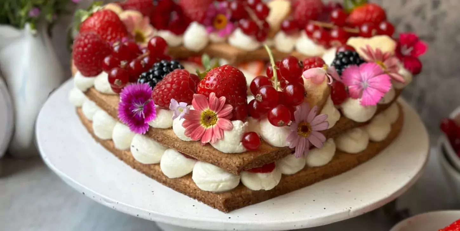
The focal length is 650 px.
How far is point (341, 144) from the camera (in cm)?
38.6
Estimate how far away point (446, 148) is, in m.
0.438
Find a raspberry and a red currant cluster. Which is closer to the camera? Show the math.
Raspberry: pixel (89, 53), depth: about 38.6 cm
Red currant cluster: pixel (275, 97), depth: about 33.1 cm
Depths: 33.1 < 38.6
Closer: red currant cluster
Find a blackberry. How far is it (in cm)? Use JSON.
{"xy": [158, 72], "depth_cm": 36.7}
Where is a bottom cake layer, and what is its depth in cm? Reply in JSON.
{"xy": [242, 191], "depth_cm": 34.9}
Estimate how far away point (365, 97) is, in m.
0.368
